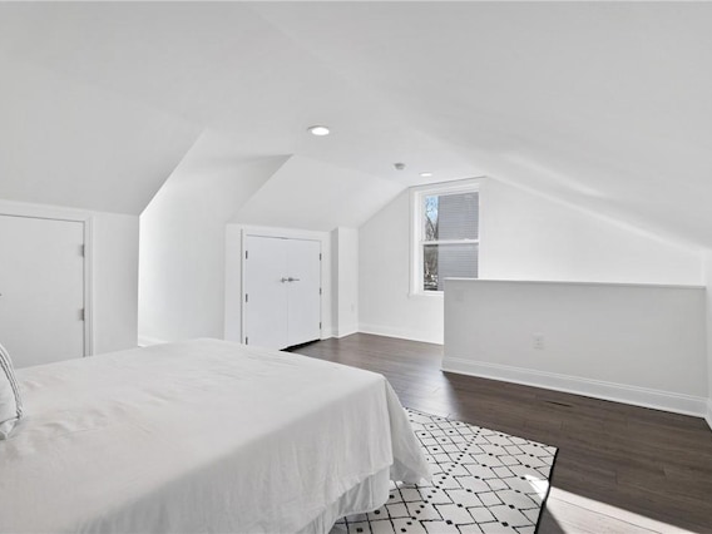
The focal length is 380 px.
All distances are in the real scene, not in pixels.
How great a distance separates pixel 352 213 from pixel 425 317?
6.08 feet

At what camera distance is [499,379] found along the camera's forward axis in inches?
143

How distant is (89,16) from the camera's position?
1.59 meters

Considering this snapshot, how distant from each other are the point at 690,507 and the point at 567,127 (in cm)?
197

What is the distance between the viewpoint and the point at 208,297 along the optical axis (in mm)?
4564

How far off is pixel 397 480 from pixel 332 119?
241 cm

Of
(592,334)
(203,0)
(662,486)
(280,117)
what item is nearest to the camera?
(203,0)

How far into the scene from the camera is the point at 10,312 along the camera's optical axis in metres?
2.81

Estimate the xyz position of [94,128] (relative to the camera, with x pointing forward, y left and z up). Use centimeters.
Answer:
(256, 173, 92)

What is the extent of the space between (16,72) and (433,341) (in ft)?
15.9

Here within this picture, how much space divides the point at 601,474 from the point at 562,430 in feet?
1.77

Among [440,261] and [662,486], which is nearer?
[662,486]

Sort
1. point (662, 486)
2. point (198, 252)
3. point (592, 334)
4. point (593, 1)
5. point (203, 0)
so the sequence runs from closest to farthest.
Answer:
1. point (593, 1)
2. point (203, 0)
3. point (662, 486)
4. point (592, 334)
5. point (198, 252)

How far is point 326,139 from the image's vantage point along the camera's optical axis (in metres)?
3.29

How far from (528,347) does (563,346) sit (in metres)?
0.30

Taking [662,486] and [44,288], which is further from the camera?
[44,288]

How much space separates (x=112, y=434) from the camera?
1211mm

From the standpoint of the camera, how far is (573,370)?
3.30 metres

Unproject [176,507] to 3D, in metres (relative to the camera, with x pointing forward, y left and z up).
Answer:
(0.99, 0.46, -0.62)

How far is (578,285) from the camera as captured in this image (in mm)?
3288

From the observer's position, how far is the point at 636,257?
12.6 feet

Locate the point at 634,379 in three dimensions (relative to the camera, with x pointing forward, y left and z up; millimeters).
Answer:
(3029, -2312, -929)

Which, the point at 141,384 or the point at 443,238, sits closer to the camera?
the point at 141,384
